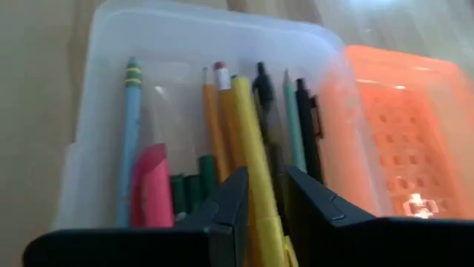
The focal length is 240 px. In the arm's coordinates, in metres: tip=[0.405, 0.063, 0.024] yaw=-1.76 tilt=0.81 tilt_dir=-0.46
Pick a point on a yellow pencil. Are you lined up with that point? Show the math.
Yellow pencil: at (248, 133)
Going straight down, the gripper lands at: (264, 174)
Gap right in the image ≈ -0.008 m
Gap up in the image ≈ 0.019 m
Image right, in the arm's axes = (cos(yaw), sin(yaw)) = (cos(-1.76), sin(-1.76)) = (-0.188, -0.982)
Image up, in the arm's axes = (-sin(yaw), cos(yaw)) = (0.982, -0.188)
Move = gap right × image right + gap up × image up = -0.008 × (-0.188, -0.982) + 0.019 × (0.982, -0.188) = (0.020, 0.004) m
Goal = tip + move = (0.405, 0.063) + (0.020, 0.004) = (0.425, 0.067) m
Length of the move = √(0.020² + 0.004²) = 0.02040 m
Lined up (within 0.02 m)? 0.02040 ≥ 0.02, so no
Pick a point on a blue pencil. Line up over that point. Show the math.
Blue pencil: at (127, 133)
Going straight down, the gripper lands at: (264, 174)
Gap right in the image ≈ -0.063 m
Gap up in the image ≈ 0.020 m
Image right, in the arm's axes = (cos(yaw), sin(yaw)) = (cos(-1.76), sin(-1.76)) = (-0.188, -0.982)
Image up, in the arm's axes = (-sin(yaw), cos(yaw)) = (0.982, -0.188)
Move = gap right × image right + gap up × image up = -0.063 × (-0.188, -0.982) + 0.020 × (0.982, -0.188) = (0.031, 0.058) m
Goal = tip + move = (0.405, 0.063) + (0.031, 0.058) = (0.436, 0.121) m
Length of the move = √(0.031² + 0.058²) = 0.066 m
Already lined up (within 0.02 m)? 0.066 ≥ 0.02, so no
